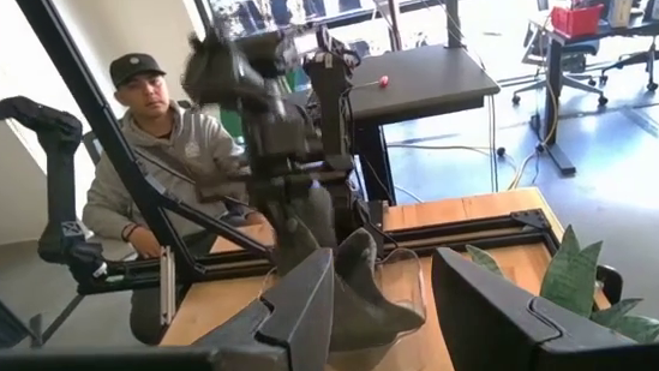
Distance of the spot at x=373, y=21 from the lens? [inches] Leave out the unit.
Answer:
147.4
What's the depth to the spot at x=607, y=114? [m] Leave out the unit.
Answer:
2.852
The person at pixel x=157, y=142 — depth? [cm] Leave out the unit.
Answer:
157.5
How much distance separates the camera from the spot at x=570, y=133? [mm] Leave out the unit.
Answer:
2734
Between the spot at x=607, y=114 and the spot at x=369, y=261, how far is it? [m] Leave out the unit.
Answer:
3.195
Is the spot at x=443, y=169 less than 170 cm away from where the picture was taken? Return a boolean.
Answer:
False
